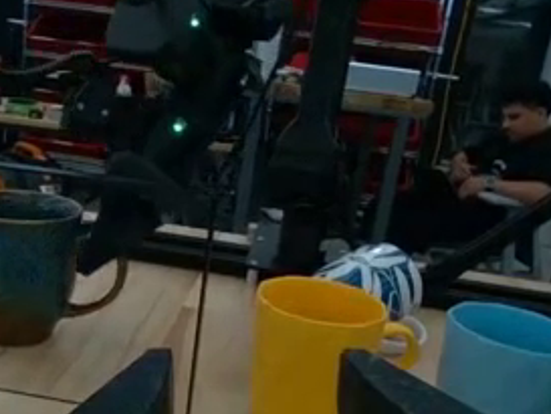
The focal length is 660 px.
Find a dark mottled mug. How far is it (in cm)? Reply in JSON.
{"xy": [17, 227], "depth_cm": 48.5}
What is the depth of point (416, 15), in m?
3.37
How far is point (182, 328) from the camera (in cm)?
58.3
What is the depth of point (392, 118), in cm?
271.0
